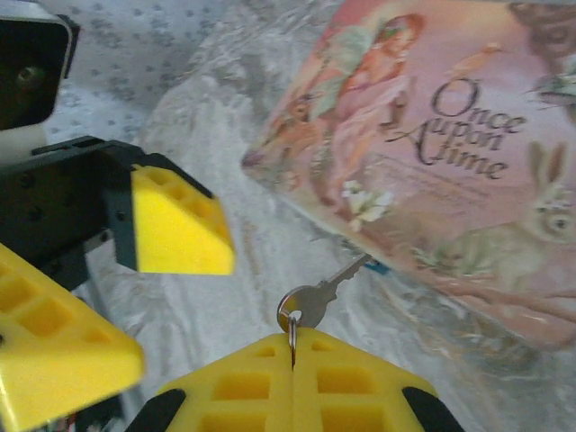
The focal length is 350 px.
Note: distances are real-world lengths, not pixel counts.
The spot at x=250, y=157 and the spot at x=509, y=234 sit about 7.6 in from each other.
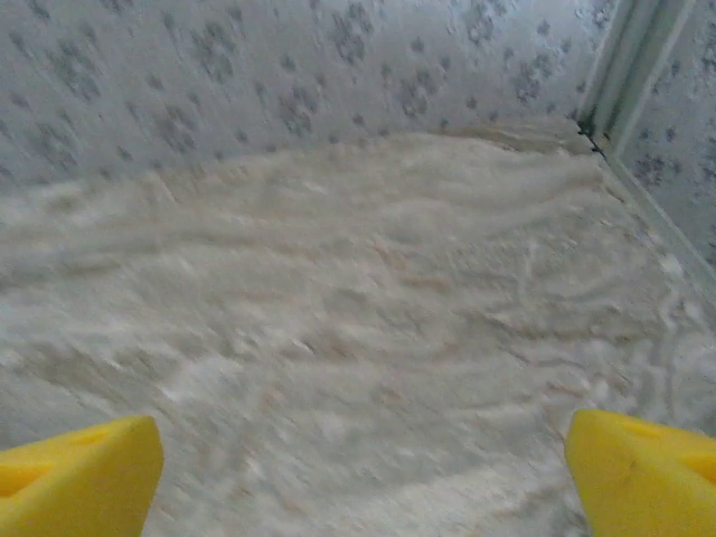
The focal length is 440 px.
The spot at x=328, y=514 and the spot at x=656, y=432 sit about 7.8 in from each other.
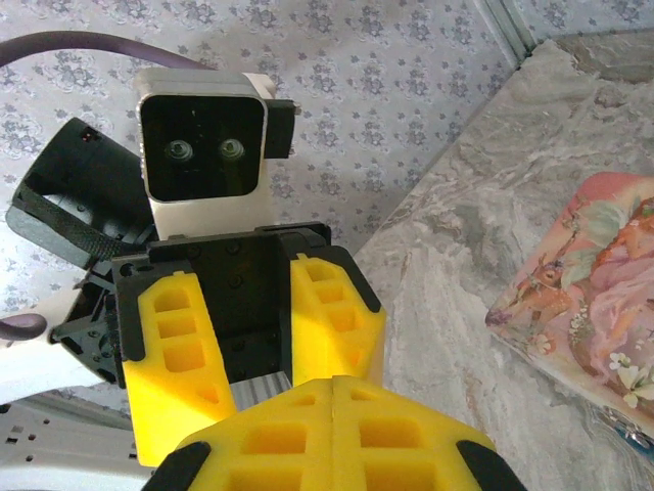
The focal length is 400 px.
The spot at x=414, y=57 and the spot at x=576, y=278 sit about 19.7 in from each other.
